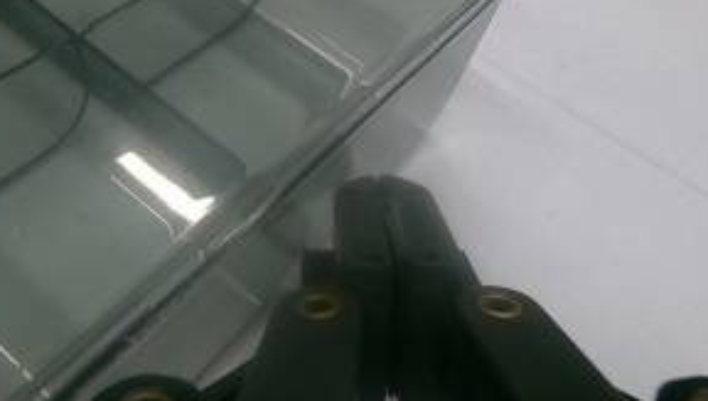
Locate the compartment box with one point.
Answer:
(60,134)

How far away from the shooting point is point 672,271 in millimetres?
135

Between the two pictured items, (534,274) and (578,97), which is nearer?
(534,274)

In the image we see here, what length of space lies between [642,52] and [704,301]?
0.285ft

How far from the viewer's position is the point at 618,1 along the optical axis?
0.627 feet

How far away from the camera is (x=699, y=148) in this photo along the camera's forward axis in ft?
0.524

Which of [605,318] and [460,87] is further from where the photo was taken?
[460,87]

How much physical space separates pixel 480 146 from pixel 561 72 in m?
0.044

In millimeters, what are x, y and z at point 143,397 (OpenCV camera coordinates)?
(-23, 22, 58)

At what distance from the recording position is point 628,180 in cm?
14.8

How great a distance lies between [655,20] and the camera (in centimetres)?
18.9

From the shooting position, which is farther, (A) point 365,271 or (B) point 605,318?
(B) point 605,318

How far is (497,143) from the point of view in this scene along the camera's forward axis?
0.146 meters

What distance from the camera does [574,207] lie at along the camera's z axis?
0.458 feet

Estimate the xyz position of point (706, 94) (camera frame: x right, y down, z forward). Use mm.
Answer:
(112, -34, 173)

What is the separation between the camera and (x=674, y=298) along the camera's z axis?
0.131 metres

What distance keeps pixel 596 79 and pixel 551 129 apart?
0.095ft

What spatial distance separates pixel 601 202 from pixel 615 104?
0.039 metres
